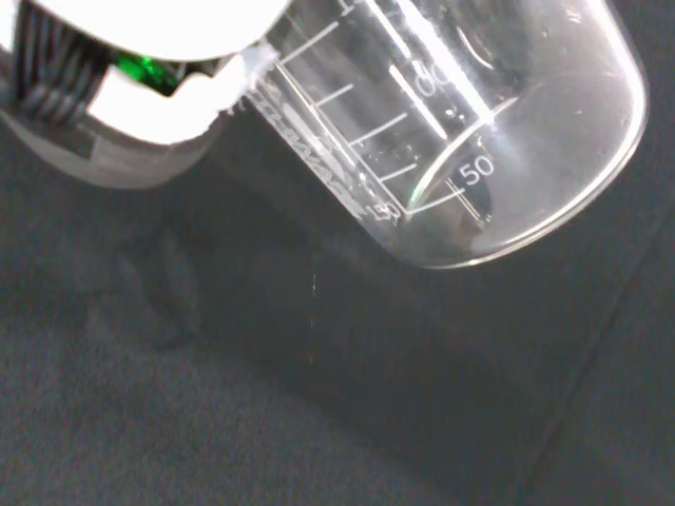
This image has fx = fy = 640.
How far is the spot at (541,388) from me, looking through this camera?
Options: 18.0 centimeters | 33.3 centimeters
33.3 centimeters
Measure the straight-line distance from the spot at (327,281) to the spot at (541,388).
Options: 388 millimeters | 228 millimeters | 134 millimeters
134 millimeters
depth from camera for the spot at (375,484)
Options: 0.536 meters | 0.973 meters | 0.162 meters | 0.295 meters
0.295 meters
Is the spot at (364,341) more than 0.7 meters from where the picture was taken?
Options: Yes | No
No
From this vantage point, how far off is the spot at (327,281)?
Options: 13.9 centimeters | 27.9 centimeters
27.9 centimeters
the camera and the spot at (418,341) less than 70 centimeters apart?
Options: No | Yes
Yes
